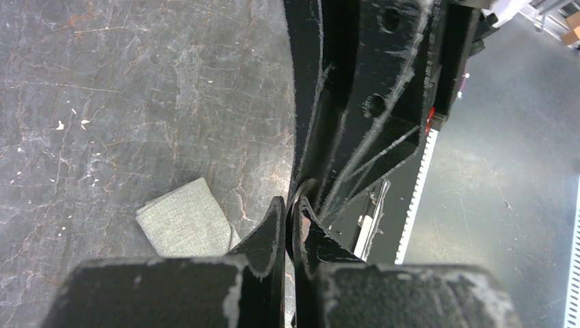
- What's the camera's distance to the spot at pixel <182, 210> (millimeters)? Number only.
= 343
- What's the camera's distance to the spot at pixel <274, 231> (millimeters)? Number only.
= 97
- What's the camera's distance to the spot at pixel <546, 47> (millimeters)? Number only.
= 624
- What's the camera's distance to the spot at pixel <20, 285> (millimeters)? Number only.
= 306
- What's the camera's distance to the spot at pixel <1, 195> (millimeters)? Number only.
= 315
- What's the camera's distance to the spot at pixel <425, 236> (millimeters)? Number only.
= 455
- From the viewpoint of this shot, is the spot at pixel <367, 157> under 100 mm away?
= No
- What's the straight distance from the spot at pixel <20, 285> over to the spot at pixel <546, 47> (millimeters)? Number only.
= 958
